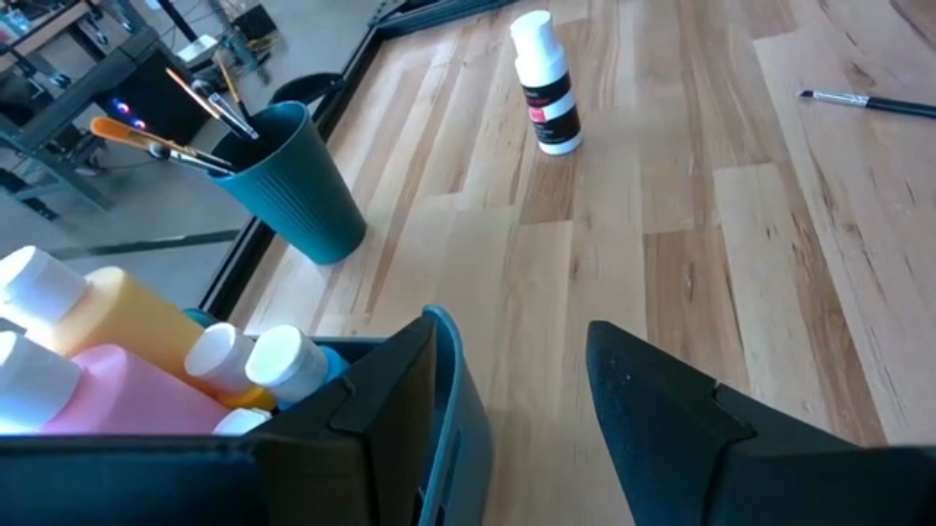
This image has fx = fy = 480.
1. Moving straight from the camera at a steady speed, which of the white bottle at [541, 65] or the small paint bottle at [294, 366] would be reached sooner?
the small paint bottle
2. Held up as a printed transparency and seen from its printed side, which side of the teal cup would the white bottle at [541, 65] be on, left or right?
right
3. Moving the small paint bottle at [294, 366] and the teal cup only sideways so that one eclipses the other as seen from the camera, which does the eclipsing, the small paint bottle at [294, 366] or the teal cup?
the small paint bottle
4. If objects are stored in an array ordered by image column, with index 0 at the left, which gets the last index: the white bottle at [541, 65] or the teal cup?
the white bottle
